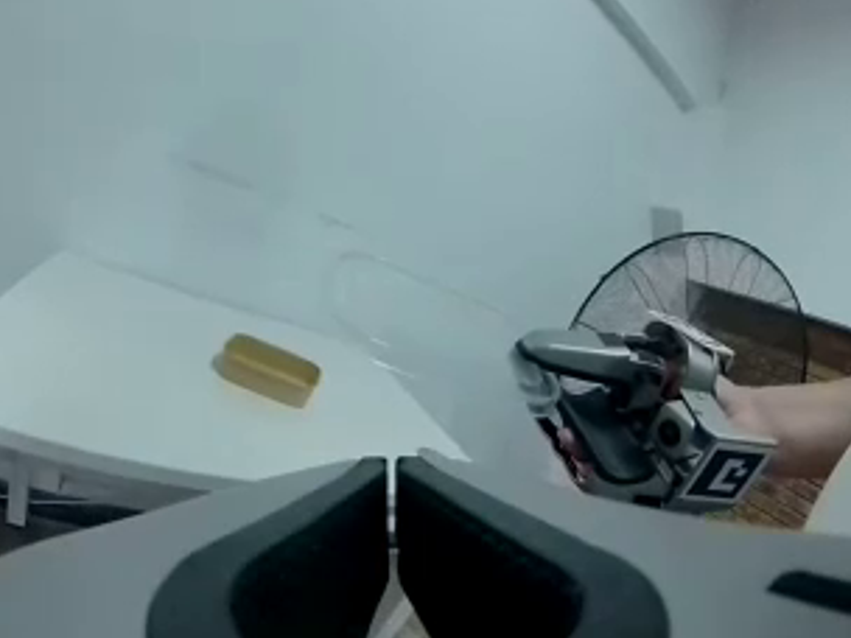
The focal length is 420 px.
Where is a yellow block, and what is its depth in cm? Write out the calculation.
Pixel: (270, 370)
Opposite edges: (219, 351), (315, 389)
Size in the image = sqrt((315 - 219)^2 + (389 - 351)^2) = 103 px
Actual size: about 16.3 cm
Distance from the camera = focal length * actual size / size in the image = 420 * 16.3 / 103 = 66.5 cm
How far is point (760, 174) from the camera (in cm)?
138.5
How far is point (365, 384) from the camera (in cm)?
87.8
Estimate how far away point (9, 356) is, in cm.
41.3
